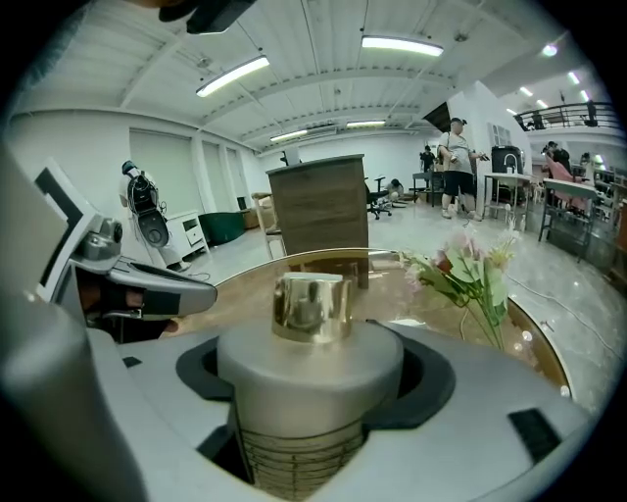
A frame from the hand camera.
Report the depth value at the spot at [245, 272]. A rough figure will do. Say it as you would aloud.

Thirty-six centimetres

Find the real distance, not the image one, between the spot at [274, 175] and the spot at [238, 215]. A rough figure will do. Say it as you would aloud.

Two hundred eighty-three centimetres

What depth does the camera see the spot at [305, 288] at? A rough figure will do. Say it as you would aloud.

Seven centimetres

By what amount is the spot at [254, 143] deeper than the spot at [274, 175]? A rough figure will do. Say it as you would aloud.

Three hundred forty-two centimetres

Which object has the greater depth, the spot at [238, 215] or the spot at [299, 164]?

The spot at [238, 215]

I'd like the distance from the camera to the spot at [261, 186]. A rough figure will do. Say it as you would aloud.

Four hundred ninety-four centimetres

